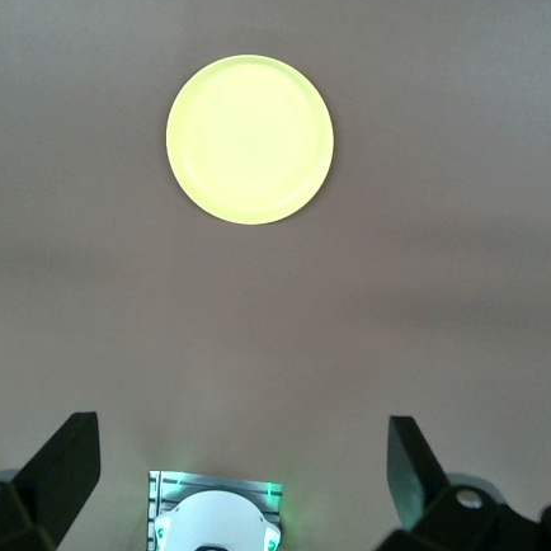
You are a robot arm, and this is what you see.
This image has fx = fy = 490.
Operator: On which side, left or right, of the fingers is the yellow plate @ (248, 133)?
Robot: left
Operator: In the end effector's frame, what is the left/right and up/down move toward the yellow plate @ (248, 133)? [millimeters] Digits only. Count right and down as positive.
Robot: [-23, -144]
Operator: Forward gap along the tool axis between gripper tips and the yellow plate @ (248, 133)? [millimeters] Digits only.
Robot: 414
